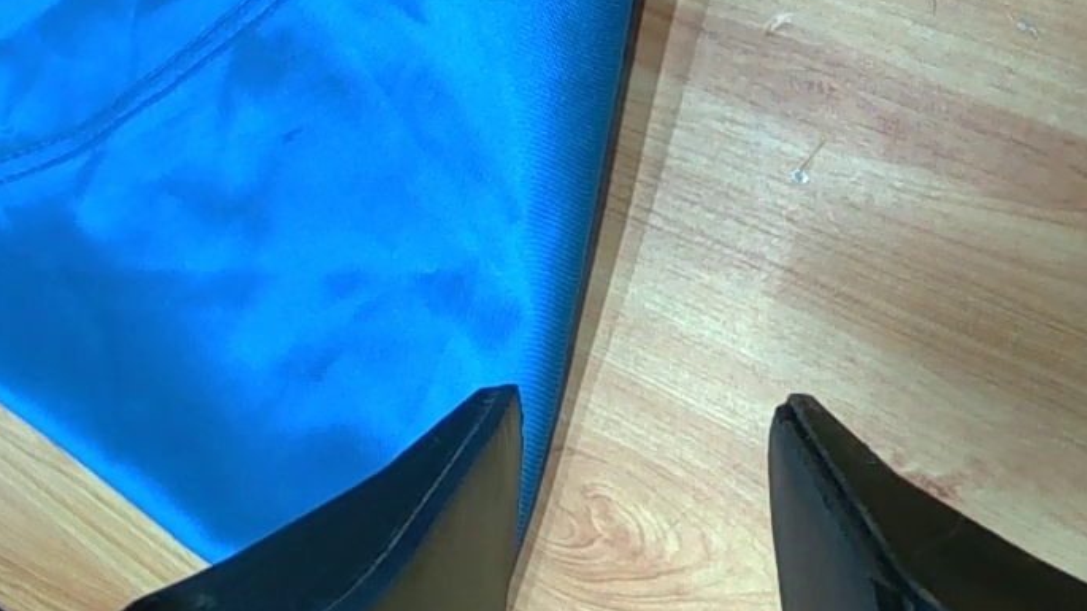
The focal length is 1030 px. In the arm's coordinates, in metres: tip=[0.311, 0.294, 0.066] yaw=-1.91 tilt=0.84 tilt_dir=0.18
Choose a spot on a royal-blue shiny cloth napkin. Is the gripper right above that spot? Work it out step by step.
Royal-blue shiny cloth napkin: pixel (138, 61)
Going straight down, the gripper lands at: (772, 341)
Error right in the picture ≈ -0.177 m
Error up in the picture ≈ 0.057 m
Picture right, in the arm's axes = (cos(yaw), sin(yaw)) = (cos(-1.91), sin(-1.91)) = (-0.333, -0.943)
Picture up, in the arm's axes = (-sin(yaw), cos(yaw)) = (0.943, -0.333)
Move = error right * picture right + error up * picture up = -0.177 * (-0.333, -0.943) + 0.057 * (0.943, -0.333) = (0.113, 0.148) m
New position = tip + move = (0.311, 0.294) + (0.113, 0.148) = (0.424, 0.442) m
Length of the move = sqrt(0.113^2 + 0.148^2) = 0.186 m
Lined up (within 0.02 m)? 0.186 >= 0.02, so no
